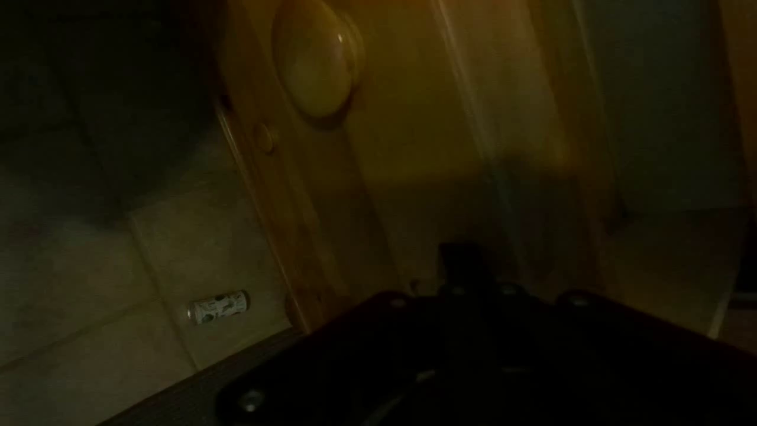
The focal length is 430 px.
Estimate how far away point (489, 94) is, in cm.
15.2
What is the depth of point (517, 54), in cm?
14.9
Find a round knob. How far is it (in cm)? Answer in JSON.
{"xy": [316, 61], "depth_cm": 17.3}
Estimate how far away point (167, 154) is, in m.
0.754
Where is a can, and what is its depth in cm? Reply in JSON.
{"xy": [219, 307], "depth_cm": 77.3}
